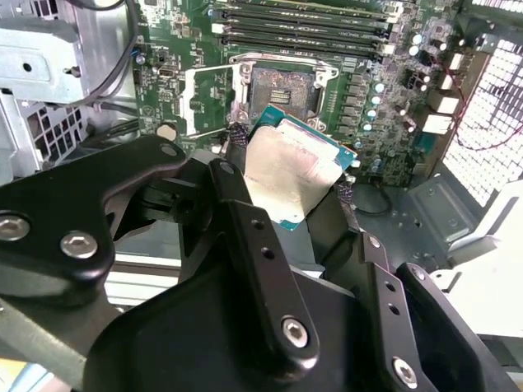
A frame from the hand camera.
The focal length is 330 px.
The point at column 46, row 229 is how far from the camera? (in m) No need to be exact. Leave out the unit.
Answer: 0.06
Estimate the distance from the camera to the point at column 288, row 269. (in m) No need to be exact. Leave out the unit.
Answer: 0.08
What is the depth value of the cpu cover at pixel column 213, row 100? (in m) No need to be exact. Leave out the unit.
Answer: 0.32
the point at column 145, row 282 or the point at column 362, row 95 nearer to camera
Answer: point at column 145, row 282
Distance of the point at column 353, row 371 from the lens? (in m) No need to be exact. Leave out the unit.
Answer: 0.07
